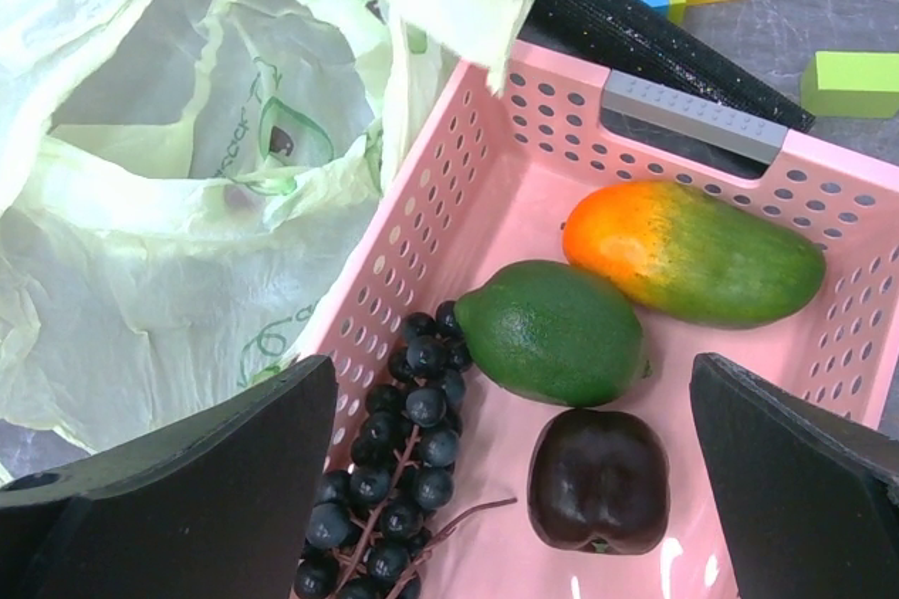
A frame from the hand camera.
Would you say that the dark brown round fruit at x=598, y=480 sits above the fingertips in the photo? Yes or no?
No.
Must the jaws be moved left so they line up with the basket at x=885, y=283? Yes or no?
no
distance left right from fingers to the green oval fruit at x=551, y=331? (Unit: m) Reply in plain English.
The lateral offset of the green oval fruit at x=551, y=331 from the gripper fingertips is 0.015 meters to the right.
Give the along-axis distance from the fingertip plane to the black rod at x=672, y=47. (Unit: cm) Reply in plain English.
Depth-wise, along the approach, the black rod at x=672, y=47 lies in front of the fingers by 22.5 centimeters.
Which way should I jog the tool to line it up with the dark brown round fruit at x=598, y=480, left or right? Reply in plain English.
Compared with the jaws, the dark brown round fruit at x=598, y=480 is off to the right.
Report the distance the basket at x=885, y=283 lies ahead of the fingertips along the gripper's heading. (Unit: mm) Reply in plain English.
Looking down the gripper's axis, the fingertips are behind the basket at x=885, y=283 by 82 millimeters.
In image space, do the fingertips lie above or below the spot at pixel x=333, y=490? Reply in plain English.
The fingertips appear above the spot at pixel x=333, y=490 in the photo.
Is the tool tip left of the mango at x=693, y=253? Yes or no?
yes
